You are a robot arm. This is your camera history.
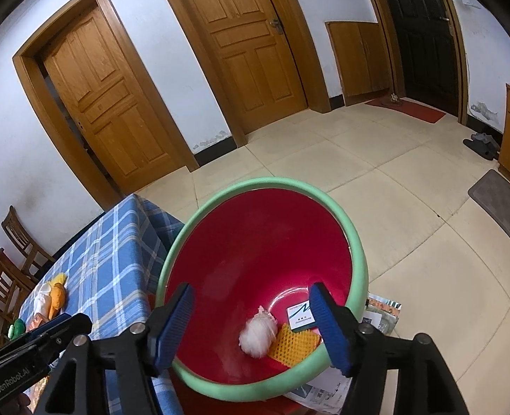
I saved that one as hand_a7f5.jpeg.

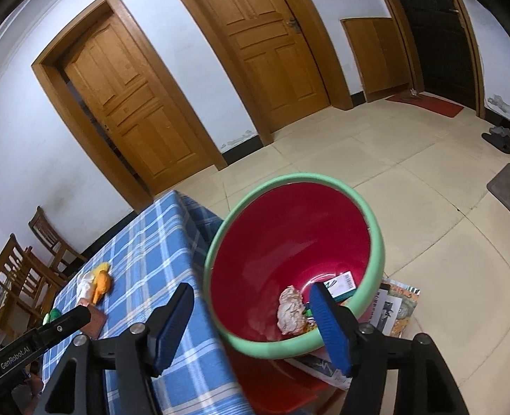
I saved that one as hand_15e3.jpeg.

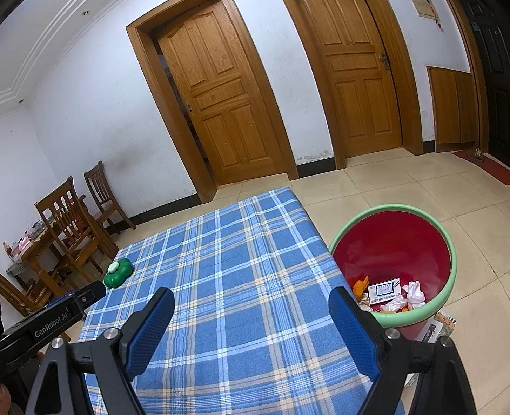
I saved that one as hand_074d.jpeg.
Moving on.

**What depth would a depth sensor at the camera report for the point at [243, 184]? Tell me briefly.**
It's about 221.3 cm away.

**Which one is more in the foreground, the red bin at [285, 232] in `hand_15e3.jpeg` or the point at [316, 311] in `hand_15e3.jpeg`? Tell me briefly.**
Looks like the point at [316, 311] in `hand_15e3.jpeg`.

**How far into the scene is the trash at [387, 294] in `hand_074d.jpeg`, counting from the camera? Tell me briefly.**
It's 43.4 cm away.

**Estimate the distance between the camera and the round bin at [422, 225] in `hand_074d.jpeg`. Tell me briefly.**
Around 32.0 cm.

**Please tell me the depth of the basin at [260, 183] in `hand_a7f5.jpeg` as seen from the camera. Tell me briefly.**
Somewhere near 26.6 cm.

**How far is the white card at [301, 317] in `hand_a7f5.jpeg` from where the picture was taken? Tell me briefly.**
Somewhere near 34.2 cm.

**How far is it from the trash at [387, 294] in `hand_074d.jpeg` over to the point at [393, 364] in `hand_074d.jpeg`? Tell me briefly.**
roughly 50.5 cm

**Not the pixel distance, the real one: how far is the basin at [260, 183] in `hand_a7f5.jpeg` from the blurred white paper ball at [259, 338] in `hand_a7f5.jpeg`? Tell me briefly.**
I'd say 25.1 cm.

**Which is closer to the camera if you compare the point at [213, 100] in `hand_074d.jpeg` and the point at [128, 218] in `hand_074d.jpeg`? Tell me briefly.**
The point at [213, 100] in `hand_074d.jpeg`.

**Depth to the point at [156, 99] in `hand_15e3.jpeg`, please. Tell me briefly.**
Roughly 157.4 cm from the viewpoint.

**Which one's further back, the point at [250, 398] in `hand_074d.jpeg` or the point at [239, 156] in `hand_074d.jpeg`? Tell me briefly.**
The point at [239, 156] in `hand_074d.jpeg` lies farther out.

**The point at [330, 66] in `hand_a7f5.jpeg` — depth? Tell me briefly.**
I'd estimate 158.1 cm.

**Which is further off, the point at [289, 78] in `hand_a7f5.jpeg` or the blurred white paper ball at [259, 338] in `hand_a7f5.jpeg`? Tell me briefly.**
Looks like the point at [289, 78] in `hand_a7f5.jpeg`.

